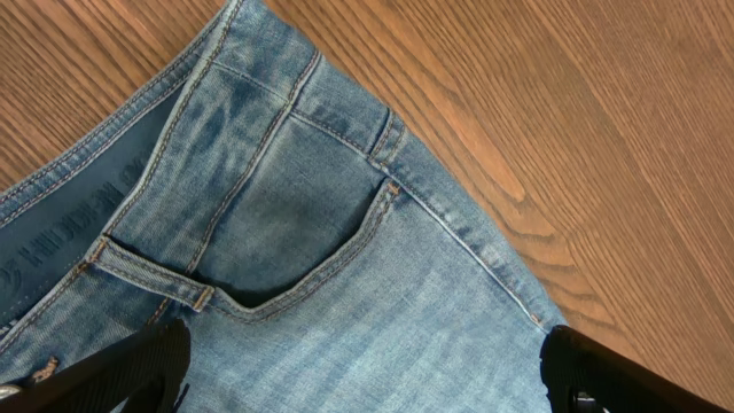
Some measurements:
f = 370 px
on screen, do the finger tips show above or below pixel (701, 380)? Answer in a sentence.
In the shot, the finger tips are above pixel (701, 380).
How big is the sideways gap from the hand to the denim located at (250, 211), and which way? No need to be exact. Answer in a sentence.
To be in line with the denim located at (250, 211), the fingertips should slide 6 cm left.
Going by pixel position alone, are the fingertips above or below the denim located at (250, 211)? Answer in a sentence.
In the shot, the fingertips are below the denim located at (250, 211).
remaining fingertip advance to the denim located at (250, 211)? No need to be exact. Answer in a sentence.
The fingertips would draw even with the denim located at (250, 211) after a forward move of 11 cm.
